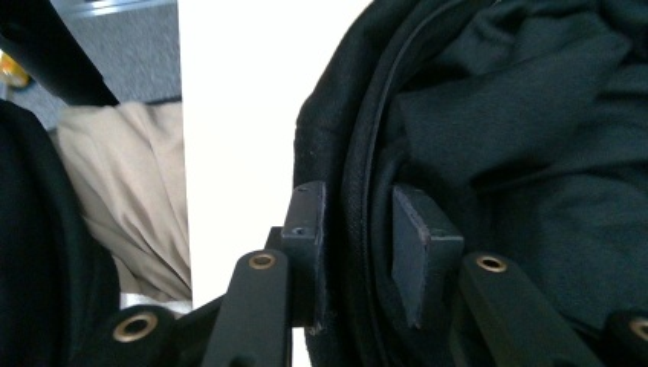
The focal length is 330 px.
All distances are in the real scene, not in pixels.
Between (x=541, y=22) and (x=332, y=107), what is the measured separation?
0.305 feet

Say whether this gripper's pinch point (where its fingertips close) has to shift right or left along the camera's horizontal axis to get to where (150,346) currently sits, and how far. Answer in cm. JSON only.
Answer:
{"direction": "left", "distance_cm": 3.5}

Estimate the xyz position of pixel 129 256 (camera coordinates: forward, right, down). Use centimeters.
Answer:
(26.1, -15.4, 5.8)

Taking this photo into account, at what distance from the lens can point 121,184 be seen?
263mm

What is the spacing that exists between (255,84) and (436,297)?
0.14 meters

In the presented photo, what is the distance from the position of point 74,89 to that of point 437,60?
40.2 cm

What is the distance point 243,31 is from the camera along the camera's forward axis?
18.6 cm

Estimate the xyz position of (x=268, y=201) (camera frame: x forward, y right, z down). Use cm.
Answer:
(15.8, -2.6, 0.9)

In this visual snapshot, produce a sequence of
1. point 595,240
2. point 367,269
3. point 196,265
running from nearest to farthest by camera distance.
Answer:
1. point 367,269
2. point 595,240
3. point 196,265

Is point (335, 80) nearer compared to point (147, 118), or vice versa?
point (335, 80)

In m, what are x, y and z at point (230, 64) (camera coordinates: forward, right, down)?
(0.181, -0.051, -0.064)

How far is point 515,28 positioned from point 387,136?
7.9 centimetres

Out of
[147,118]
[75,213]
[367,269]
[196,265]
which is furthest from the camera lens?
[147,118]

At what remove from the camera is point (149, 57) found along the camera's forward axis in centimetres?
88.0

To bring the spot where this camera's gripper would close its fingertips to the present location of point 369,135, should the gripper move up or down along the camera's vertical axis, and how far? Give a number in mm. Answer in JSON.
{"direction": "up", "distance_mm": 21}

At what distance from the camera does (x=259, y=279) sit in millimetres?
63

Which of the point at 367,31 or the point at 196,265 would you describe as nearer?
the point at 367,31

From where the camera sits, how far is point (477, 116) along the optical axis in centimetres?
10.0

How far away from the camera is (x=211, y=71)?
180 mm

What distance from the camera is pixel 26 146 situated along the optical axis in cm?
23.8

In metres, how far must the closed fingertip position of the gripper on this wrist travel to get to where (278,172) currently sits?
0.06

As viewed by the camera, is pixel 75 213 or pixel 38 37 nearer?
pixel 75 213

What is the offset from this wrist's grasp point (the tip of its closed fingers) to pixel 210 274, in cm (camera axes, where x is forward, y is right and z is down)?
(3.8, -6.0, 3.5)

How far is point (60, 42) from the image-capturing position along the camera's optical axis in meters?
0.32

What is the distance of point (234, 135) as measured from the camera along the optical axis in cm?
16.9

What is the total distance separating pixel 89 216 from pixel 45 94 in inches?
35.82

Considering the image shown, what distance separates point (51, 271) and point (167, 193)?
88mm
